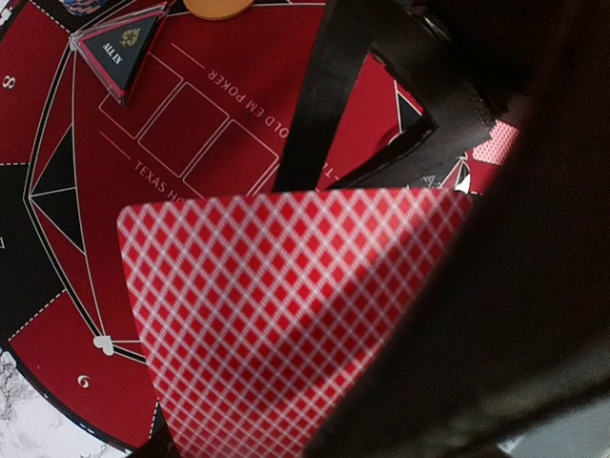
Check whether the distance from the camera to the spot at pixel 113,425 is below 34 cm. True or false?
true
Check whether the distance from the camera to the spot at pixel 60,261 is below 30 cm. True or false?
true
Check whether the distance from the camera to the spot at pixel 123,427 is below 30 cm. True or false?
true
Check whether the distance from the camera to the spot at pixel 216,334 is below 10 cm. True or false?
true
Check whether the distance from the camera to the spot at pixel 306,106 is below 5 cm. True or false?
false
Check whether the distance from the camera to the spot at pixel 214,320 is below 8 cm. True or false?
true
